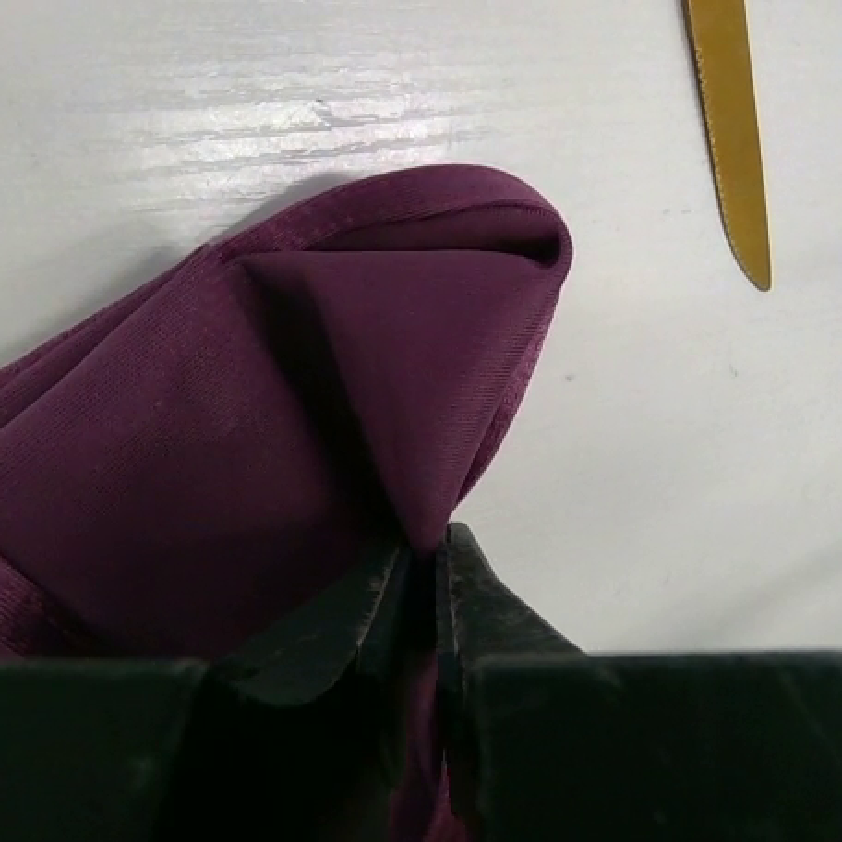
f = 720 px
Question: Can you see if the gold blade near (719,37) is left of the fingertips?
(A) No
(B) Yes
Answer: A

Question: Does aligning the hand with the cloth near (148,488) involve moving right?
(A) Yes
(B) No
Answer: B

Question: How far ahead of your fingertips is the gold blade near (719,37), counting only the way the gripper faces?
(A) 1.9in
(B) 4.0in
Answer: B

